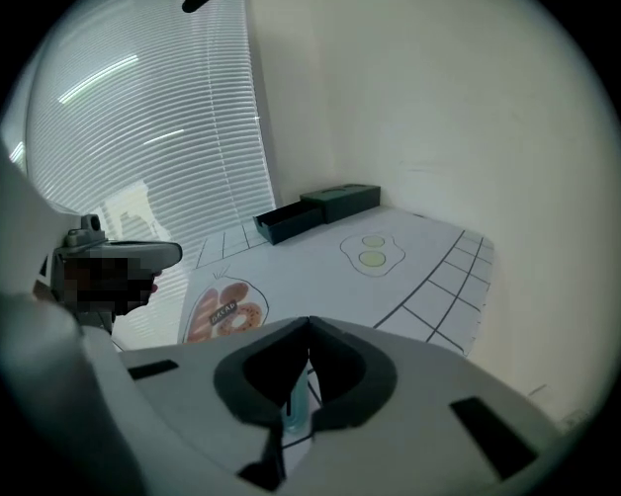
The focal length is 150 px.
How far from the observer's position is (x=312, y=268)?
0.833 ft

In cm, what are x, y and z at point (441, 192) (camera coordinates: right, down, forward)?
(33.6, -14.3, 29.8)

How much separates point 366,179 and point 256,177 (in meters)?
0.41

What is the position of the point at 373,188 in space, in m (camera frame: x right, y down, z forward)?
(0.203, -0.193, 0.442)

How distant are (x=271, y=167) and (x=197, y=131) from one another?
297mm

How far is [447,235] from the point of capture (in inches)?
10.40

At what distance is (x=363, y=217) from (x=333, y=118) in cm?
45.5

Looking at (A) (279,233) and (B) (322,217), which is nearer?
(A) (279,233)

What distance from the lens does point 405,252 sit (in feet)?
0.81

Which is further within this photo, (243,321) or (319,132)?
(319,132)

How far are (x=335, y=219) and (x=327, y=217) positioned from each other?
0.093 ft

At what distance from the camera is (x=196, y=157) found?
38.7 centimetres

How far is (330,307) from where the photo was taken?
0.593ft

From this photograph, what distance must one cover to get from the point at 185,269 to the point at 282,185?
20.16 inches

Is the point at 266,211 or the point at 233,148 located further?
the point at 266,211

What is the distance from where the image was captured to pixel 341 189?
473 mm

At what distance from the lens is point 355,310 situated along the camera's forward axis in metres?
0.17

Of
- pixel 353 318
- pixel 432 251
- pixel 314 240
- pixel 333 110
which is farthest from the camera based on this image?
pixel 333 110

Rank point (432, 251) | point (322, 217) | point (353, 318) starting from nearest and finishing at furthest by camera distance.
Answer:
1. point (353, 318)
2. point (432, 251)
3. point (322, 217)

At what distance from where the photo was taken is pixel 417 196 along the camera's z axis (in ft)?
1.18

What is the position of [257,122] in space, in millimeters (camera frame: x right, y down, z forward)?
(-189, -452, 423)

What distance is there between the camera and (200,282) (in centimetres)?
25.7

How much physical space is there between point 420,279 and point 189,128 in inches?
29.09
